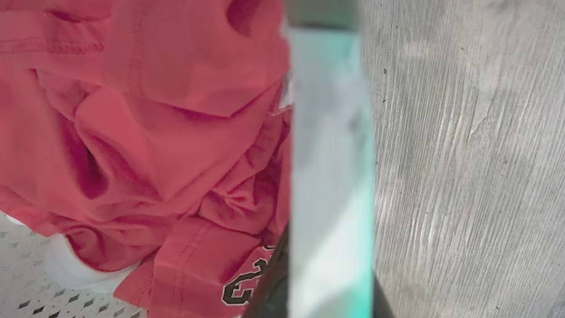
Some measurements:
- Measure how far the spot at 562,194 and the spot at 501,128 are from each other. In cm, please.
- ~9.2 cm
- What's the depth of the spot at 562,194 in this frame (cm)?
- It's about 25.9 cm away.
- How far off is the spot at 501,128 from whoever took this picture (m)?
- It's about 0.259 m away.
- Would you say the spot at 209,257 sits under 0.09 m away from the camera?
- No.
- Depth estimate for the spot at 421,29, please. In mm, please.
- Somewhere near 257 mm.
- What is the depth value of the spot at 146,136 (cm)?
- That's 16.0 cm.
